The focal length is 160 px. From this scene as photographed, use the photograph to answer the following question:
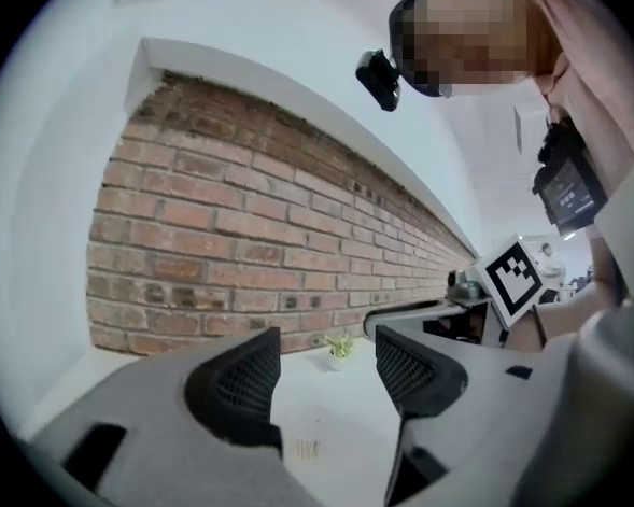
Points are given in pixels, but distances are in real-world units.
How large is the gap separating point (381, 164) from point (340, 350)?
64.4 cm

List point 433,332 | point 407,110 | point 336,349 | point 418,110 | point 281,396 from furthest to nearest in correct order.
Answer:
point 418,110 > point 407,110 > point 336,349 > point 281,396 > point 433,332

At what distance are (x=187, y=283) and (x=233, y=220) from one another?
172mm

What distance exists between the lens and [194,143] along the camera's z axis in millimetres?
290

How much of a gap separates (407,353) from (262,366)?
0.072 m

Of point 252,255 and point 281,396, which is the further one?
point 252,255

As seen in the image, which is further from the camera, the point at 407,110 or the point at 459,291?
the point at 407,110

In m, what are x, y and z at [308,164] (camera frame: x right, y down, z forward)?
(-0.029, -0.274, 0.459)

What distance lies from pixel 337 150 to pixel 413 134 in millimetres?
415

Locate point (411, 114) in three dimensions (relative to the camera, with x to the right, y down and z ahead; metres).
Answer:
(0.464, -0.698, 0.577)

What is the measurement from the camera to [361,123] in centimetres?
37.6

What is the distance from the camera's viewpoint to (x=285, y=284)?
0.420 metres

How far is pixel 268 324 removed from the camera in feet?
1.286

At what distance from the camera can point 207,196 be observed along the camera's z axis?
0.319 meters

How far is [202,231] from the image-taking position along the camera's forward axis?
0.319 meters

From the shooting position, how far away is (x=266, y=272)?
0.394 m

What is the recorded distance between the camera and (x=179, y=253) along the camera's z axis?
0.291m
